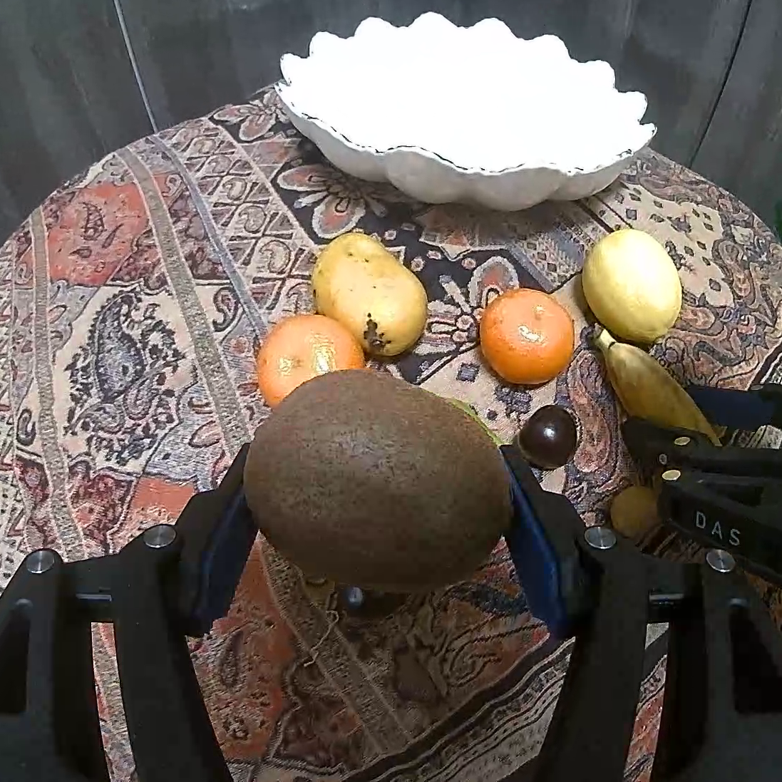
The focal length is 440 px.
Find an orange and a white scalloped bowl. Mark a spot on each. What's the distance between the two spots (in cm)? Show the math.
Orange: at (525, 326), depth ≈ 18.8 cm
White scalloped bowl: at (441, 110), depth ≈ 34.2 cm
Gap in the image plane ≈ 19.3 cm
Depth gap = 34.2 - 18.8 = 15.4 cm
Total distance = √(gap in the image plane² + depth gap²) = √(19.3² + 15.4²) = 24.7 cm
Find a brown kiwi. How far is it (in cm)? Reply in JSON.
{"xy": [374, 484], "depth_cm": 7.9}
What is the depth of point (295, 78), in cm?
28.6
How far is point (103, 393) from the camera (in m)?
0.201
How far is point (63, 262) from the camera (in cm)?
26.0
